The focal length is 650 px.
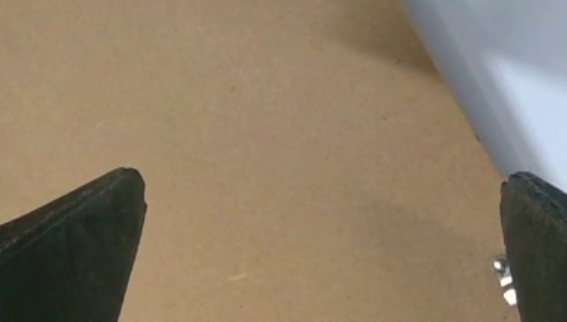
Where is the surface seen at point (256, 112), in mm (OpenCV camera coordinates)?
(-8, -16, 218)

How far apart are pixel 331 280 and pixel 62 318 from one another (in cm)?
13.1

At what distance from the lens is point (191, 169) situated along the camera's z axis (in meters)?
0.241

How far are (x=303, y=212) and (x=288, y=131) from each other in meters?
0.030

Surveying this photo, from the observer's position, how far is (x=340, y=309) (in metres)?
0.237

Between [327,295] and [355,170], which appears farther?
[327,295]

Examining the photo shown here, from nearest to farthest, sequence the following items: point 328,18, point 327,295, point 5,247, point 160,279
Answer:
point 5,247
point 328,18
point 327,295
point 160,279

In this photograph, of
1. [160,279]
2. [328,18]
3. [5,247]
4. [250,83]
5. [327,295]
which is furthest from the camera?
[160,279]

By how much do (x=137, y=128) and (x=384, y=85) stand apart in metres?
0.099

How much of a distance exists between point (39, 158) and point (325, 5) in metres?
0.146

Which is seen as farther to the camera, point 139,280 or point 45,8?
point 139,280

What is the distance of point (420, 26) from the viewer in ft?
0.653

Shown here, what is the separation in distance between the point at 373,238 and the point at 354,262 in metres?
0.013

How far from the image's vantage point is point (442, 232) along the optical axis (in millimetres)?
204

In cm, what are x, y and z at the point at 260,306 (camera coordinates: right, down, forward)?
(-0.8, 5.4, 25.3)

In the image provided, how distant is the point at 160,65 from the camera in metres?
0.228

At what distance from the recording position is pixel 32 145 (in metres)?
0.275

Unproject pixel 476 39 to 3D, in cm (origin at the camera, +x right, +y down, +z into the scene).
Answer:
(5.9, -3.7, 19.3)

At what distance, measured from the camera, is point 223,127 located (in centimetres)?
22.6

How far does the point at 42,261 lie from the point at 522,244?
0.088 meters

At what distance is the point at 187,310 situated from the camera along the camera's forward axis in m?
0.273

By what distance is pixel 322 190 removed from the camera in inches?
8.61
